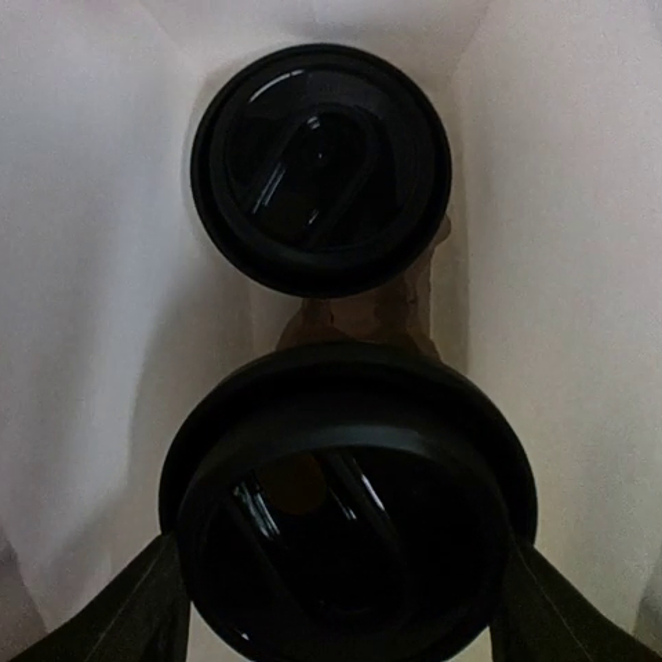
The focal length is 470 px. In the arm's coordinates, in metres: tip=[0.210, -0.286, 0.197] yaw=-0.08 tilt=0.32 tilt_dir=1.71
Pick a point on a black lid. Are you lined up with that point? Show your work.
Black lid: at (348, 493)
Where the gripper would land: (338, 562)
Error right in the picture ≈ 0.002 m
Error up in the picture ≈ 0.020 m
Picture right, in the arm's axes = (cos(yaw), sin(yaw)) = (cos(-0.08), sin(-0.08)) = (0.997, -0.080)
Picture up, in the arm's axes = (-sin(yaw), cos(yaw)) = (0.080, 0.997)
Move = error right × picture right + error up × picture up = 0.002 × (0.997, -0.080) + 0.020 × (0.080, 0.997) = (0.004, 0.020) m
New position = tip + move = (0.210, -0.286) + (0.004, 0.020) = (0.214, -0.266) m
Distance to move = √(0.004² + 0.020²) = 0.02040 m
Lined up (within 0.02 m)? 0.02040 ≥ 0.02, so no
